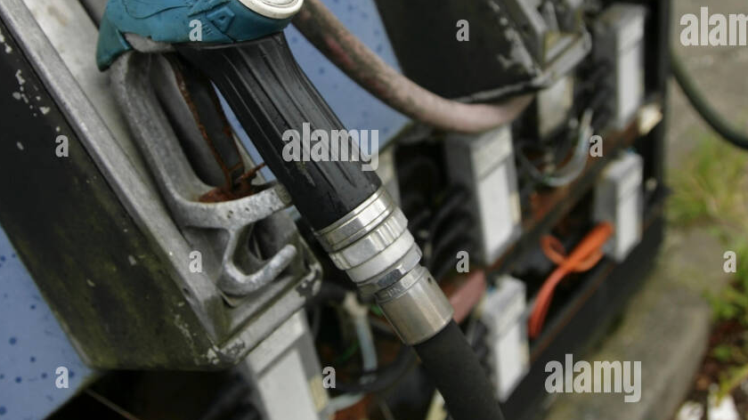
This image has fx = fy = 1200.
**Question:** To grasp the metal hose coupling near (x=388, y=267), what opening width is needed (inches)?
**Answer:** approx. 1.8 inches

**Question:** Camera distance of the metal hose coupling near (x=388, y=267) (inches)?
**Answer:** approx. 29.3 inches

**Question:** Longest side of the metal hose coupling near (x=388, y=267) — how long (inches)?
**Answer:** approx. 3.6 inches

